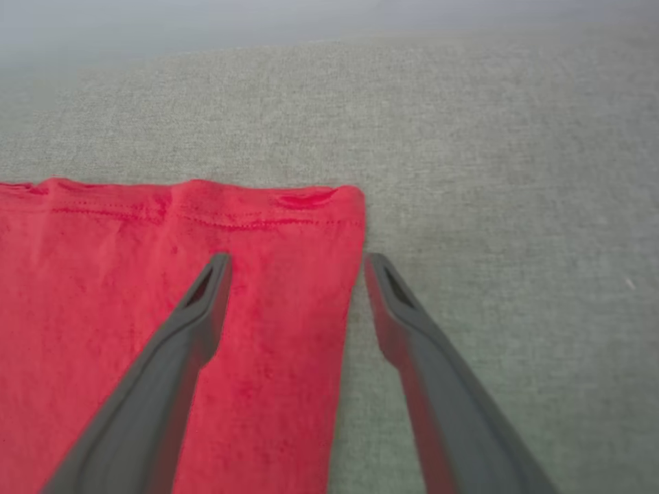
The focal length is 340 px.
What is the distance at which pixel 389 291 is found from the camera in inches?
3.66

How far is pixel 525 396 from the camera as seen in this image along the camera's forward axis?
0.12 m

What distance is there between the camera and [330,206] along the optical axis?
0.15 m

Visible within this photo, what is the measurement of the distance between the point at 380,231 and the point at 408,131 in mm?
54

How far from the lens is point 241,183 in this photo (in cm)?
15.9

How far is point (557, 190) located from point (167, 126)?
0.628ft

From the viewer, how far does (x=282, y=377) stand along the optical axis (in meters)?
0.13

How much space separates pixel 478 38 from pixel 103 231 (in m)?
0.22

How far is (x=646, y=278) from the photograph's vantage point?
0.13m

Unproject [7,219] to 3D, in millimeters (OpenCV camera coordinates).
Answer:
(-175, -15, 163)

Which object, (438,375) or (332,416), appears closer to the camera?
(438,375)

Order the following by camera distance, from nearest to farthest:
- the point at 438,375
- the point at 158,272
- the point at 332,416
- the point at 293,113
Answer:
the point at 438,375, the point at 332,416, the point at 158,272, the point at 293,113

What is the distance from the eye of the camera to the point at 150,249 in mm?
151

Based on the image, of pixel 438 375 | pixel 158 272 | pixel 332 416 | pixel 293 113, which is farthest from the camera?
pixel 293 113

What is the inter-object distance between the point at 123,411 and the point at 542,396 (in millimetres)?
130

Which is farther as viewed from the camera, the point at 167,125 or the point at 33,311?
the point at 167,125

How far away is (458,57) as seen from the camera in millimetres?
182

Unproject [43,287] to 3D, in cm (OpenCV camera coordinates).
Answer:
(-13.7, 1.9, 14.8)

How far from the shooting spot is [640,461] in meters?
0.11

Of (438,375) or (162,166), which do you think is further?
(162,166)

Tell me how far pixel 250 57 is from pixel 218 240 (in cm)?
12.0

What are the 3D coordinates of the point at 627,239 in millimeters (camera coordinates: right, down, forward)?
(116, -3, 139)

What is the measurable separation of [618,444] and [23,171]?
11.76 inches
